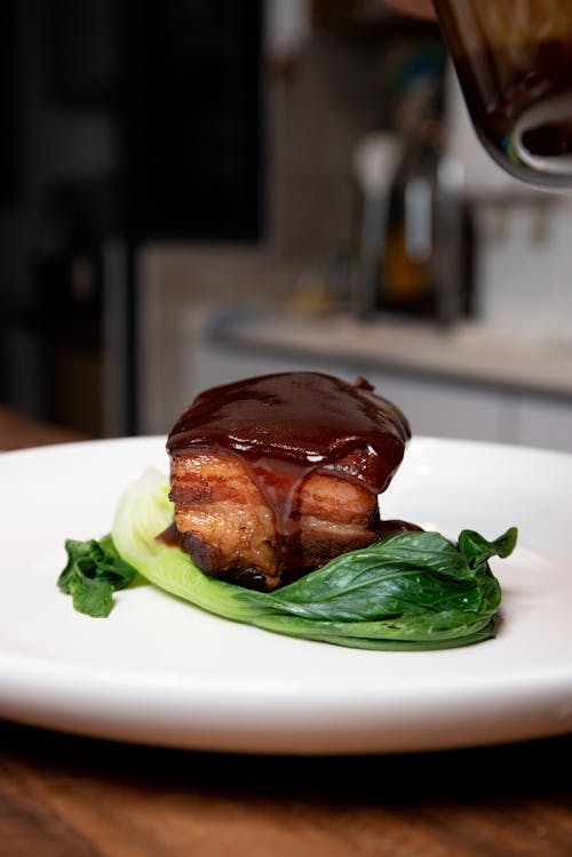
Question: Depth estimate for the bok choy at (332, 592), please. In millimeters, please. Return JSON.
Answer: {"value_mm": 502}

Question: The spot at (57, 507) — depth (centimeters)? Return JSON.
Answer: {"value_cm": 61.4}

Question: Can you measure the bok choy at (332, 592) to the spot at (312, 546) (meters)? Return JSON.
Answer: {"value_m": 0.029}

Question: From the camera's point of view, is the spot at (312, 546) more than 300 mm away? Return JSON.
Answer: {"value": true}

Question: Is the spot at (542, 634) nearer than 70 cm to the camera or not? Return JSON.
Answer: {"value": true}

